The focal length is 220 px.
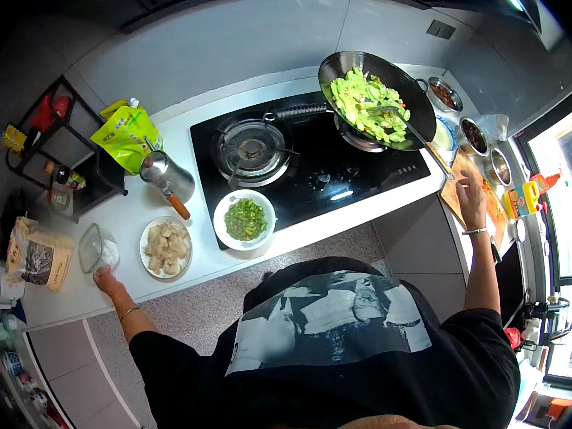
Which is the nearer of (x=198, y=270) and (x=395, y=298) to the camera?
(x=395, y=298)

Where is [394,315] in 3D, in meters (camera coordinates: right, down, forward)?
(0.124, 0.114, 0.209)

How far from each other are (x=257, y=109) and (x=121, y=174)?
517 millimetres

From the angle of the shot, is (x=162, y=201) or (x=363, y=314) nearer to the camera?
(x=363, y=314)

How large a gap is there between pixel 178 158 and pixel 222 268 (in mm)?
395

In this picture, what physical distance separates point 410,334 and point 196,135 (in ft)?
2.475

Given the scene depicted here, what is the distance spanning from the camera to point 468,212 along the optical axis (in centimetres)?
33.0

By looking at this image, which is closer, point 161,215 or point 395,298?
point 395,298

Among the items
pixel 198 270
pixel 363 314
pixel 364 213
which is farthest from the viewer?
pixel 364 213

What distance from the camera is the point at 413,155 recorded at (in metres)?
0.705

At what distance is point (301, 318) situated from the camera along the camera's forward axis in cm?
24.4

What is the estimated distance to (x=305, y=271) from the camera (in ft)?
1.326

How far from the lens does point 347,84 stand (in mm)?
586

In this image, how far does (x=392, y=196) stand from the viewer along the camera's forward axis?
2.128ft

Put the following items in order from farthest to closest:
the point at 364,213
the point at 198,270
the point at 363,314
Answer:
the point at 364,213 > the point at 198,270 > the point at 363,314

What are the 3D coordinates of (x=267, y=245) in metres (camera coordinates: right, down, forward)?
(-0.050, 0.083, 0.585)

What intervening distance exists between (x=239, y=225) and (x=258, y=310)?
30.0 centimetres

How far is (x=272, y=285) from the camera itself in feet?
1.381

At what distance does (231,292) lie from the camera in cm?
133.2

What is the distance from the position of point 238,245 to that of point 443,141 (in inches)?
33.82

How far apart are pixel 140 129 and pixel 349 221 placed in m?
0.674

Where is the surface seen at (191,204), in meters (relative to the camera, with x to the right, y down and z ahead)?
(-0.271, -0.031, 0.589)

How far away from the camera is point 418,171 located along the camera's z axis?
0.674 metres
